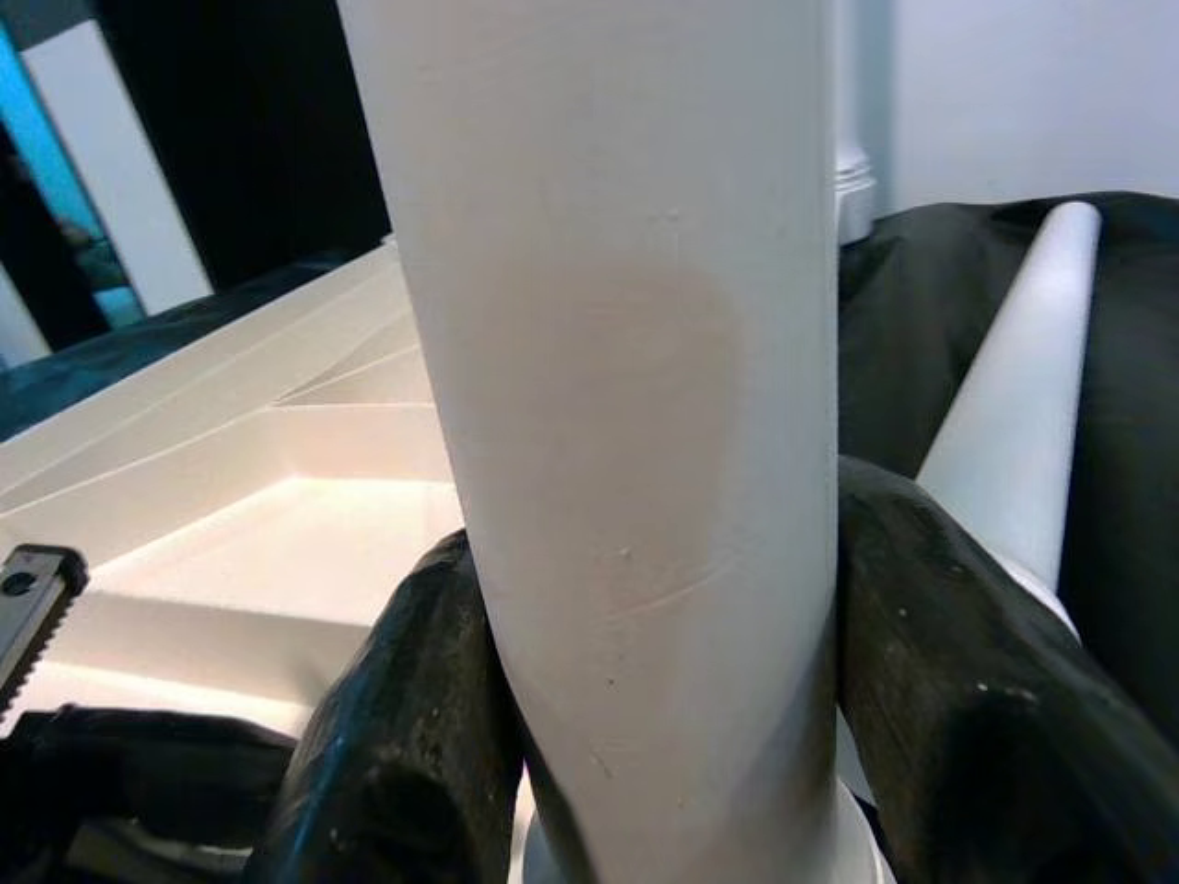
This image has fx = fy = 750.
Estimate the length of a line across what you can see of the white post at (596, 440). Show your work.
Actual span ≈ 3.3 cm
Edge pixels: (447, 449), (833, 427)
Span in the image = √((833 − 447)² + (449 − 427)²) = 387 px
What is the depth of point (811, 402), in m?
0.061
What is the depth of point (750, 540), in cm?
6.2
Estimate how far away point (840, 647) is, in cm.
7.3
